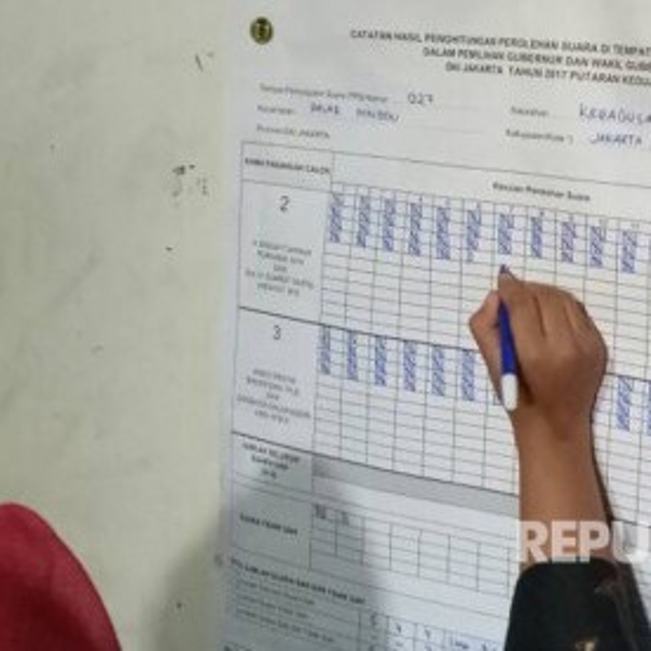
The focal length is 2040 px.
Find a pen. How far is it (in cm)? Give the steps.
Pixel: (508, 354)
Endpoints: (503, 267), (510, 409)
Size in pixels = √((510 − 503)² + (409 − 267)²) = 142 px
Actual size ≈ 13.0 cm
Distance from the camera = focal length × actual size ÷ size in pixels = 2040 × 13.0 ÷ 142 = 186.8 cm
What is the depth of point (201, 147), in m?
2.091
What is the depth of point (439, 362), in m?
1.956
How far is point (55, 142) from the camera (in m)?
2.214
